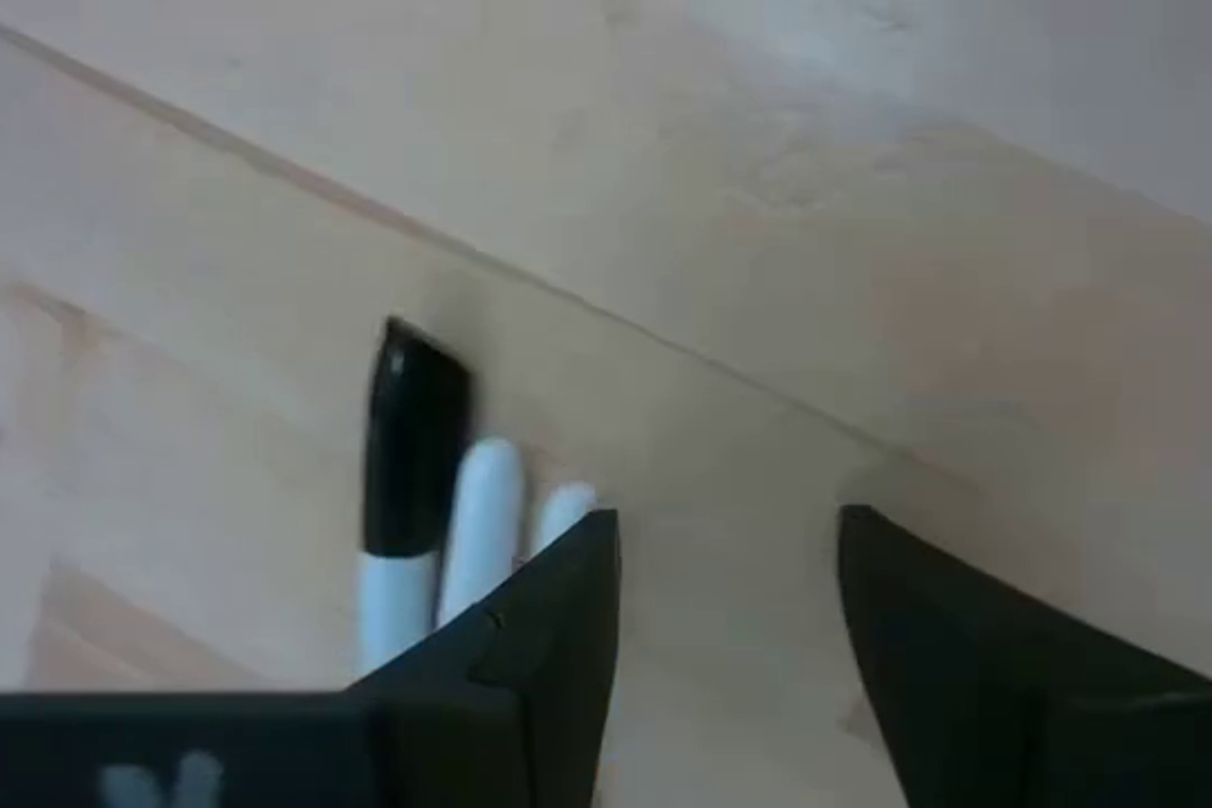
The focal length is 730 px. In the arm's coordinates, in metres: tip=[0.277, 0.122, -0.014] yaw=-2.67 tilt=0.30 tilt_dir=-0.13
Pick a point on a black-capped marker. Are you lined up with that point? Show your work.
Black-capped marker: at (407, 470)
Spot straight below the gripper: (733, 519)
Gap right in the picture ≈ -0.051 m
Gap up in the picture ≈ 0.007 m
Picture right, in the arm's axes = (cos(yaw), sin(yaw)) = (cos(-2.67), sin(-2.67)) = (-0.891, -0.454)
Picture up, in the arm's axes = (-sin(yaw), cos(yaw)) = (0.454, -0.891)
Move = gap right * picture right + gap up * picture up = -0.051 * (-0.891, -0.454) + 0.007 * (0.454, -0.891) = (0.049, 0.017) m
Goal = tip + move = (0.277, 0.122) + (0.049, 0.017) = (0.326, 0.139) m
Length of the move = sqrt(0.049^2 + 0.017^2) = 0.052 m
Lined up (within 0.02 m)? 0.052 >= 0.02, so no
